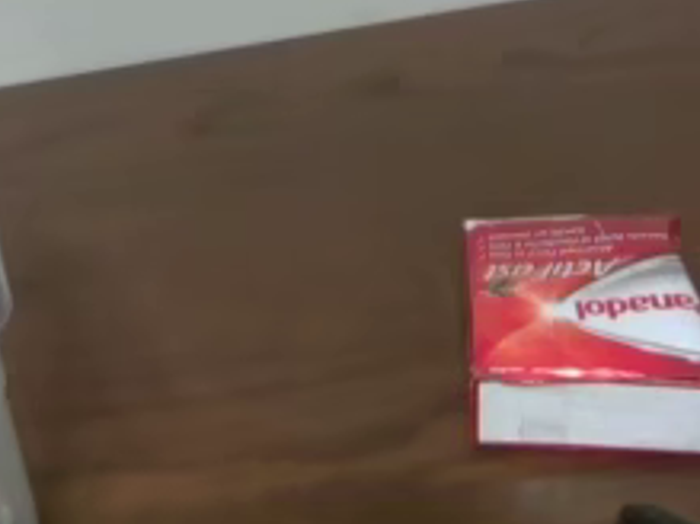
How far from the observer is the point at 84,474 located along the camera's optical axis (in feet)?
1.107

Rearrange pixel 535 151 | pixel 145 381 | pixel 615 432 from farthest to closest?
1. pixel 535 151
2. pixel 145 381
3. pixel 615 432

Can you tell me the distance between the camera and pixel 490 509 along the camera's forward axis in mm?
324

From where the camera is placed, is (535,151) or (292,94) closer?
(535,151)

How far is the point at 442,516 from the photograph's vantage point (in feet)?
1.056

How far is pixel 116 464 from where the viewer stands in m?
0.341

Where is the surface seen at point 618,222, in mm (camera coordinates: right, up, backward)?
(84, 14, -370)

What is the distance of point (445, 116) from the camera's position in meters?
0.524

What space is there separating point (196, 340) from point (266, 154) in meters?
0.138

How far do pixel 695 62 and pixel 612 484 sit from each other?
0.287 meters

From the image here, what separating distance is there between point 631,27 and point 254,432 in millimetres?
345

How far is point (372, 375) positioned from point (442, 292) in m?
0.052

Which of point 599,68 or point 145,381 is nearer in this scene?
point 145,381

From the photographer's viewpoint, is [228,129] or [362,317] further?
[228,129]

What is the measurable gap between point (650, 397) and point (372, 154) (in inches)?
8.23

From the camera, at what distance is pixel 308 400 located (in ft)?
1.192

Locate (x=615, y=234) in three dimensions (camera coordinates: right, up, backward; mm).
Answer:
(82, 9, -364)

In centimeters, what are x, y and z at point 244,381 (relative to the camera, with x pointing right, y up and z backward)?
(-3.8, -4.2, -37.2)

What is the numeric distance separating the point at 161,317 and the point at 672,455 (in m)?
0.180

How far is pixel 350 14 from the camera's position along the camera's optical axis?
2.027 feet

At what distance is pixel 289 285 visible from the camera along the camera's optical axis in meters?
0.417

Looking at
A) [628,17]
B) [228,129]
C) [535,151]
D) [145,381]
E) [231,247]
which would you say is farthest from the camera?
[628,17]

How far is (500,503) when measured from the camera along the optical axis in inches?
12.81
